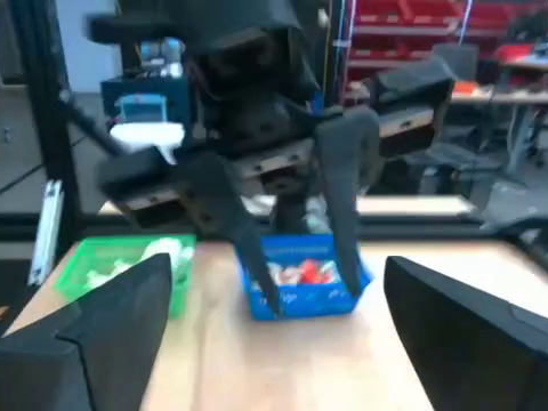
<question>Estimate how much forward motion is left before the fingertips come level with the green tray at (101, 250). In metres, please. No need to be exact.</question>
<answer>~0.36 m.</answer>
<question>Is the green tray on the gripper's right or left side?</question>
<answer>Left.</answer>
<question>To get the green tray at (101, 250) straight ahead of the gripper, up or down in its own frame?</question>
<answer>Down.</answer>
